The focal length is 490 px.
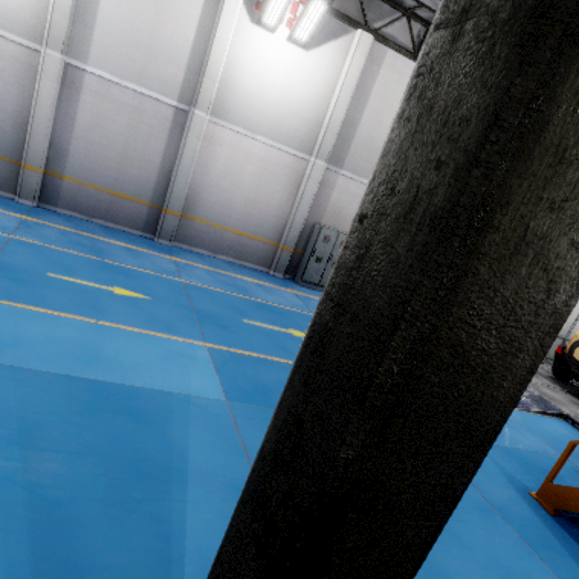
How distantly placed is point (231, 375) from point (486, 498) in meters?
4.65

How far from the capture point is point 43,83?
44.6 feet

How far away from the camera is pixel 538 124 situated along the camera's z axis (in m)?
0.94

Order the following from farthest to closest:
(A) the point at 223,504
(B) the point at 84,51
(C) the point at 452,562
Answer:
(B) the point at 84,51
(C) the point at 452,562
(A) the point at 223,504

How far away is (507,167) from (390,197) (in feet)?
0.96

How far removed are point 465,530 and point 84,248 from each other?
416 inches

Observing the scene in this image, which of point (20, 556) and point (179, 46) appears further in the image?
point (179, 46)

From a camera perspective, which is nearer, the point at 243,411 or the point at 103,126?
the point at 243,411

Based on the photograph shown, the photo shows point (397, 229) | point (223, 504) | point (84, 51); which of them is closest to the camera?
point (397, 229)

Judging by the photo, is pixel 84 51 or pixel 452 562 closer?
pixel 452 562

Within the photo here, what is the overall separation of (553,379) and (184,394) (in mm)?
14745

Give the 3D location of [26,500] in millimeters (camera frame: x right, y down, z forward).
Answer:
(-2446, 1973, 4328)

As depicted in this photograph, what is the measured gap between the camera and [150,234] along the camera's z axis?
15.9 m

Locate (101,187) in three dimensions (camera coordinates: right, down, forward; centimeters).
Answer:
(-566, -298, 1504)

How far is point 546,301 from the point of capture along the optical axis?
1095mm

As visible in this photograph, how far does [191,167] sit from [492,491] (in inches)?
479

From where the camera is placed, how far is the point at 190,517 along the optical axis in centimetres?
485

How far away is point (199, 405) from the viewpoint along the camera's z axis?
7.08 metres

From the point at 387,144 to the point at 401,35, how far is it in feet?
56.6

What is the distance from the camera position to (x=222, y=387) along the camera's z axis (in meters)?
7.90

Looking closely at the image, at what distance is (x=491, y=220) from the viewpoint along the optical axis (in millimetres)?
976

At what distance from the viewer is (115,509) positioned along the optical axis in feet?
15.1

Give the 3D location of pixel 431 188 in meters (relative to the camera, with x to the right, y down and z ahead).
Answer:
(0.30, -0.20, 1.05)
